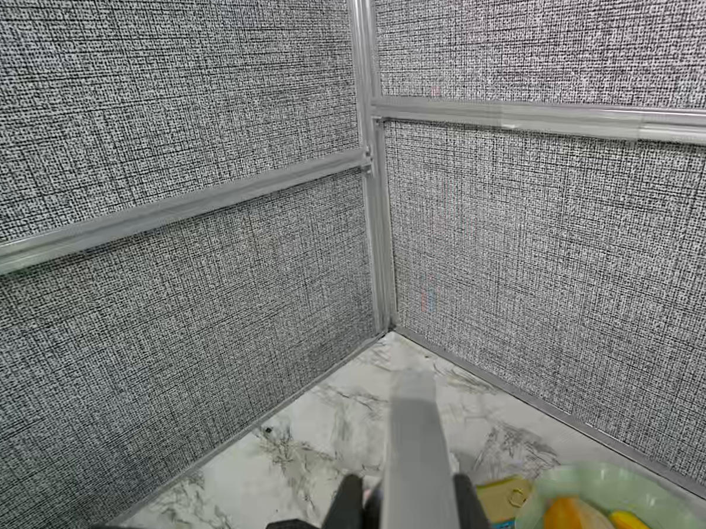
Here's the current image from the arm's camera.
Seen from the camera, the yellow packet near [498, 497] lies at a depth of 49.7 cm.
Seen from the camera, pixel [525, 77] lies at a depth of 54.5 cm.
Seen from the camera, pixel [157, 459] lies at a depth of 71.3 cm.
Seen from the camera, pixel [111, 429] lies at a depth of 65.5 cm.
